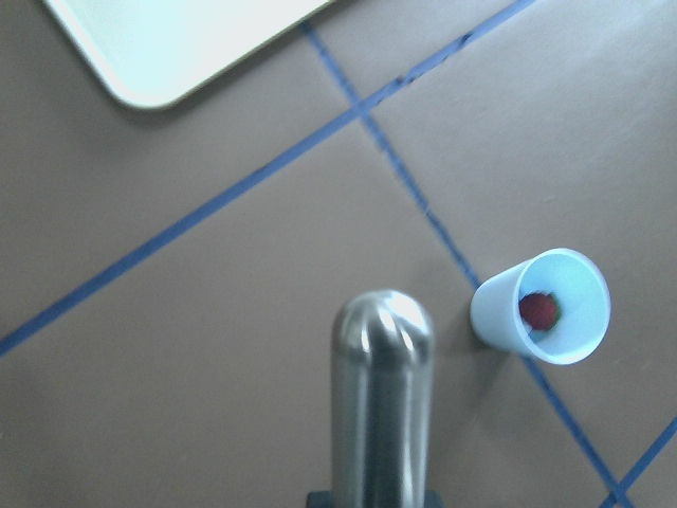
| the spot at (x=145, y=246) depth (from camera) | 36.5 centimeters |
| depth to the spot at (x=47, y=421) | 33.3 centimeters |
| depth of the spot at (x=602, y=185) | 46.8 centimeters |
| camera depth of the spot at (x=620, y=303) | 45.3 centimeters |
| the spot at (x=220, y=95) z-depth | 39.4 centimeters |
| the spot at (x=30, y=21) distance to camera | 36.8 centimeters |
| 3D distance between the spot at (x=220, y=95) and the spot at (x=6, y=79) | 15.2 centimeters |
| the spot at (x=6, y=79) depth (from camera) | 35.7 centimeters |
